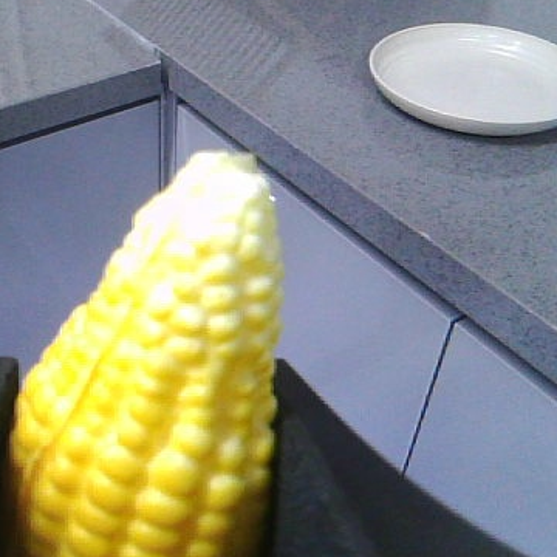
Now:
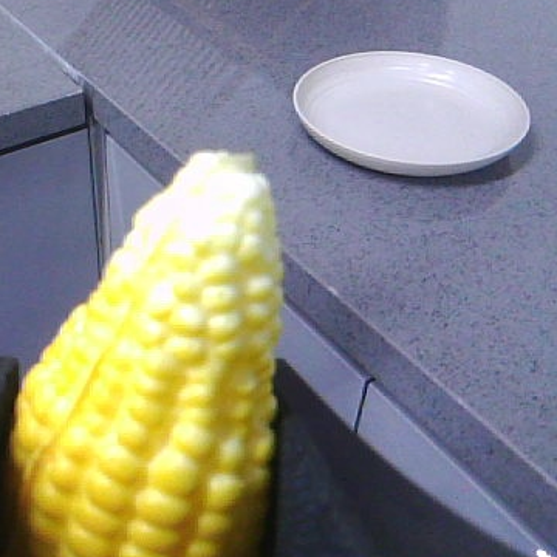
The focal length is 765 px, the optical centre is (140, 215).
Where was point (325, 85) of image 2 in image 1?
[398, 54]
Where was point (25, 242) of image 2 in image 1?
[98, 208]
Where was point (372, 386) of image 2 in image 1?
[458, 325]
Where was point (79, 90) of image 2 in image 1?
[155, 62]
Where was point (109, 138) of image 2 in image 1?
[181, 108]
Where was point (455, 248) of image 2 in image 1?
[535, 198]
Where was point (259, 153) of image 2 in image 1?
[338, 116]
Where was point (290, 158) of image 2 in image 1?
[368, 121]
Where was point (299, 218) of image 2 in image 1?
[384, 173]
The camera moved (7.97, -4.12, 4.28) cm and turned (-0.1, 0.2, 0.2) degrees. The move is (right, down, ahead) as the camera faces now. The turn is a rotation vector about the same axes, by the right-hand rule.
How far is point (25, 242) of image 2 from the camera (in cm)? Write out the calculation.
Match in image 1: (98, 208)
Lens distortion: small
With the camera's turn undone = (98, 208) rotated by (0.1, -0.2, -0.2) degrees = (95, 207)
Shift in x = 95 - 25 = 70 px
Pixels from centre = 95 - 140 = -45 px
Depth = (focal length * move right - pixels from centre * move ahead) / shift = (765 * 7.97 - (-45) * 4.28) / 70 = (6097.05 - (-192.6)) / 70 = 6289.65 / 70 = 89.9 cm
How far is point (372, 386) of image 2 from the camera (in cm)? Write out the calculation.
Match in image 1: (458, 325)
Lens distortion: small
With the camera's turn undone = (458, 325) rotated by (0.1, -0.2, -0.2) degrees = (455, 322)
Shift in x = 455 - 372 = 83 px
Pixels from centre = 455 - 140 = 315 px
Depth = (focal length * move right - pixels from centre * move ahead) / shift = (765 * 7.97 - 315 * 4.28) / 83 = (6097.05 - 1348.2) / 83 = 4748.85 / 83 = 57.2 cm
